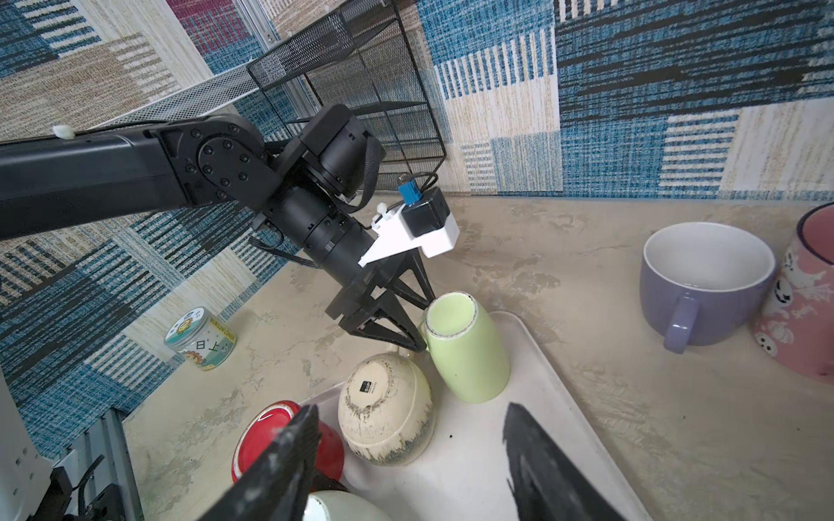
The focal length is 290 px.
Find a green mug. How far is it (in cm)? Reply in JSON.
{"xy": [458, 330], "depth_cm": 28.4}
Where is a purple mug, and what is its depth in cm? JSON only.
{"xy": [708, 272], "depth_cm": 31.8}
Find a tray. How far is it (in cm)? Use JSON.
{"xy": [453, 483], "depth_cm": 28.9}
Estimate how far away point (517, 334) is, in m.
0.372
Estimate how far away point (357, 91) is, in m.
0.666
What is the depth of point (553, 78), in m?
0.459
